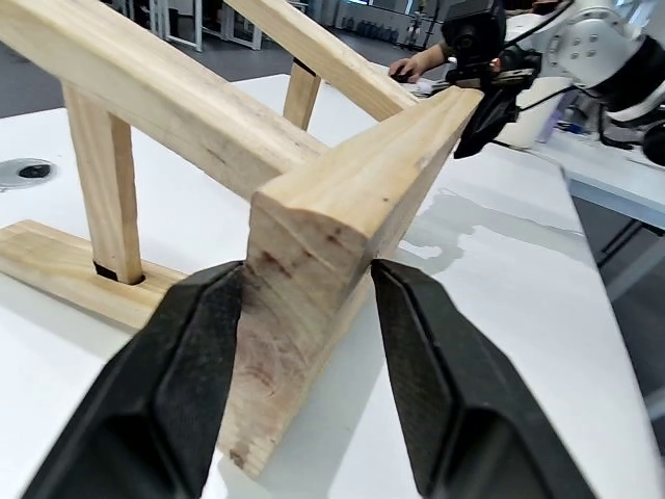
**Question:** Please tell me the depth of the spot at pixel [339, 297] as seen from the camera. [millimetres] Return JSON.
**Answer:** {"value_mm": 82}

**Question:** i need the depth for the short crossbar at [104, 198]
[millimetres] Return JSON.
**Answer:** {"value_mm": 163}

**Question:** Estimate how far from the lens the spot at pixel [656, 61] is. [millimetres] Return JSON.
**Answer:** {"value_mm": 279}

**Question:** Looking at this photo, is the spot at pixel [190, 348] or the spot at pixel [274, 288] farther from where the picture was taken? Return JSON.
**Answer:** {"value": "spot at pixel [274, 288]"}

**Question:** Which is further off, the spot at pixel [336, 286] or the spot at pixel [352, 432]? Return JSON.
**Answer:** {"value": "spot at pixel [352, 432]"}

